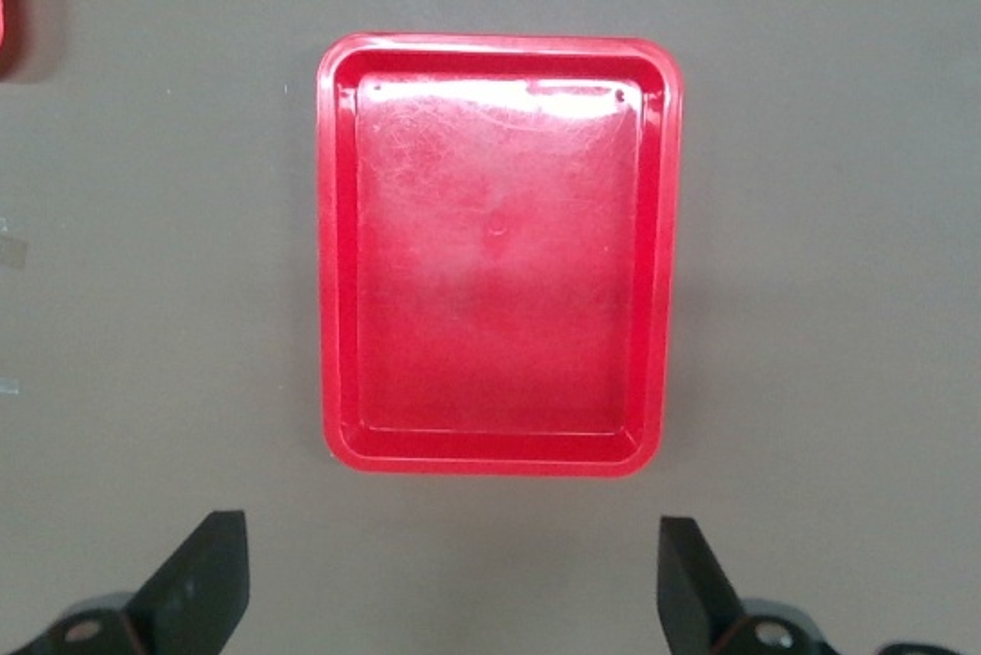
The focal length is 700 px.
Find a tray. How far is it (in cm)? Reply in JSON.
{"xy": [498, 170], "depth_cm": 54.2}
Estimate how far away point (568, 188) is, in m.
0.544
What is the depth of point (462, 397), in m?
0.572
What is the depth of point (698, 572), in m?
0.123
